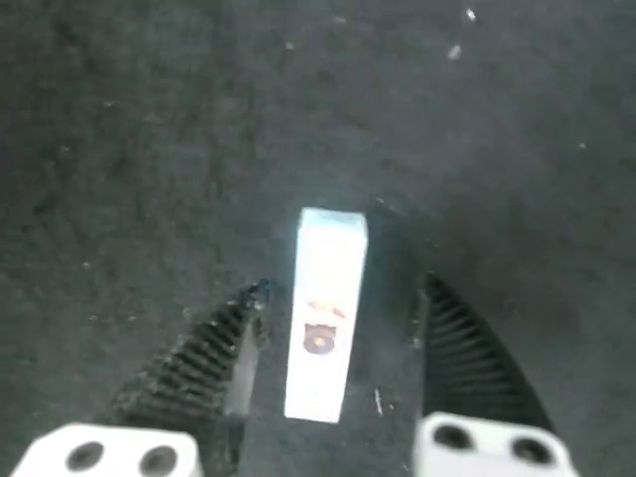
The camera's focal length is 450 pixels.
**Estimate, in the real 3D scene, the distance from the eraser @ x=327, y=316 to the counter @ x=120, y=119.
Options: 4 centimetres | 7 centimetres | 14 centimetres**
7 centimetres

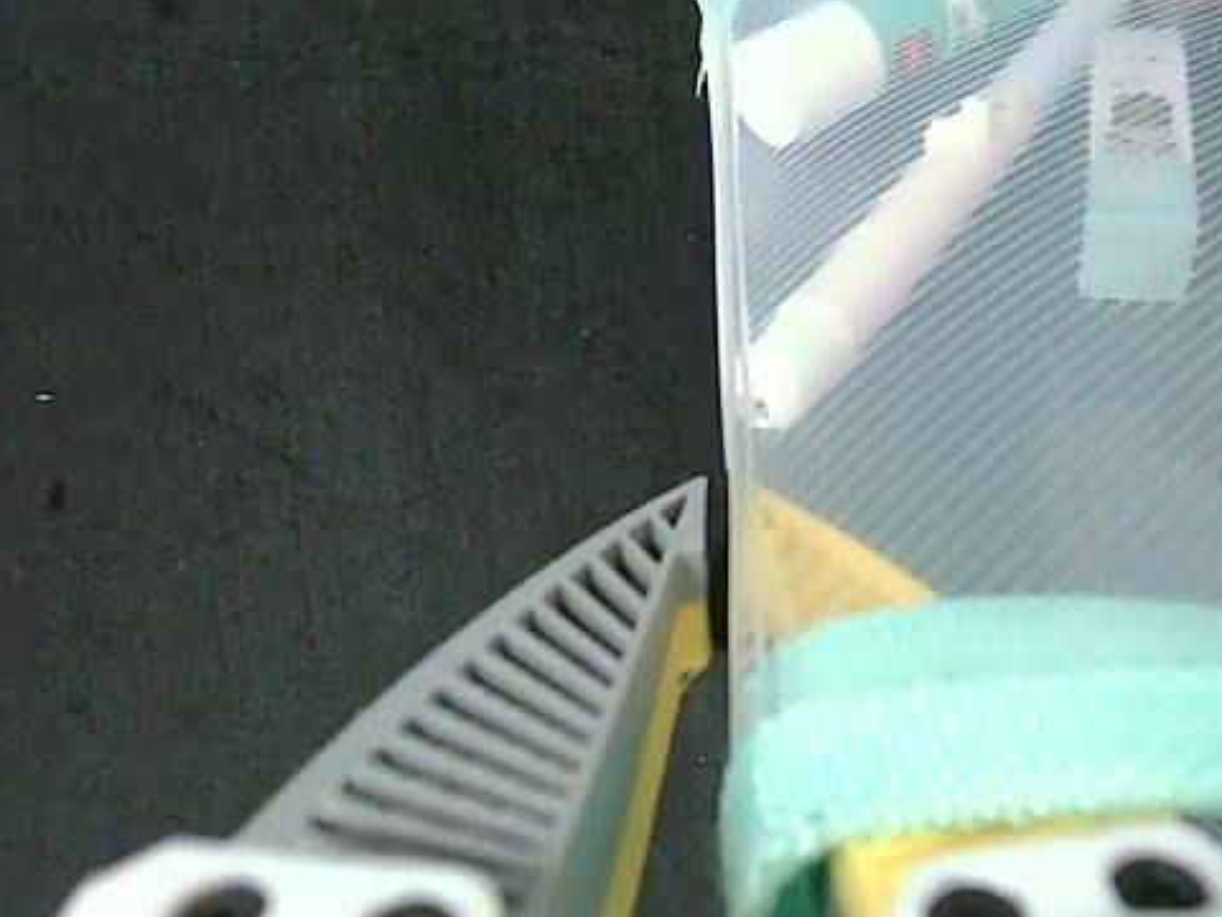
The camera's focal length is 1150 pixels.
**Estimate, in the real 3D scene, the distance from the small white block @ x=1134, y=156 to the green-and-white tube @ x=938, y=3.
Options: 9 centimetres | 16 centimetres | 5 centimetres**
5 centimetres

